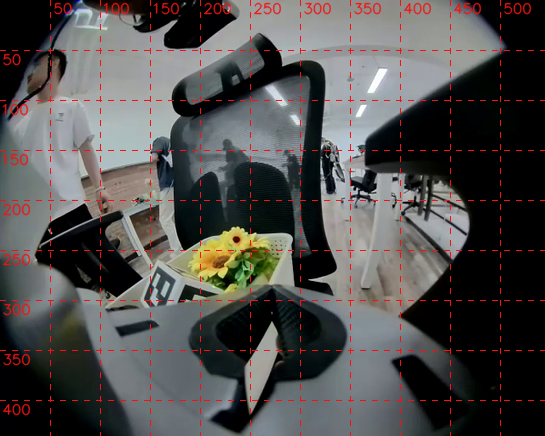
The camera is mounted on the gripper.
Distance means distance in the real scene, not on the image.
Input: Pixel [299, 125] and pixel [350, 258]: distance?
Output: 106.8 cm
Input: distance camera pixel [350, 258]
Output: 95.7 cm
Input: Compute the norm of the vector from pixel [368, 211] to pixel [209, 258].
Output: 230.4 cm
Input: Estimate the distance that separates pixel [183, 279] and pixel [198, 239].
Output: 27.4 cm
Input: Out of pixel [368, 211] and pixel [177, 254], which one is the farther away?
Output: Pixel [368, 211]
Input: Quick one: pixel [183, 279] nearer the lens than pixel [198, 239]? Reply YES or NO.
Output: YES
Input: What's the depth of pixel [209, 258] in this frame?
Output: 22.6 cm
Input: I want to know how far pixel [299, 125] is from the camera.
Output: 24.1 cm
